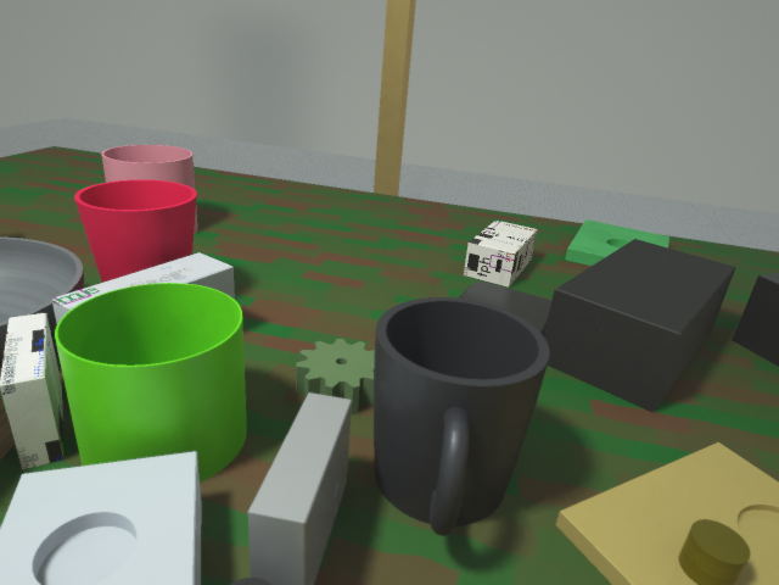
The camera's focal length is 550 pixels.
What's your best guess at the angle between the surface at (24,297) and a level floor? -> 30°.
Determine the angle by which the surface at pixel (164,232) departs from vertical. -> 8°.
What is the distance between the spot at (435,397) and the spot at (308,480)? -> 58 millimetres.
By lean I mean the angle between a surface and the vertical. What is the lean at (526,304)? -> 90°.
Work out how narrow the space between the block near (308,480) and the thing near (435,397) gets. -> 11 millimetres.
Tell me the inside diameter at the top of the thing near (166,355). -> 79 millimetres.
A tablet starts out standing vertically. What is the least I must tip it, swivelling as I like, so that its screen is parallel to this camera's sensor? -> 25°.
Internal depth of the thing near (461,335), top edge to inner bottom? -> 79 millimetres.
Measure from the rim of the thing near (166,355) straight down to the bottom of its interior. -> 66 millimetres.
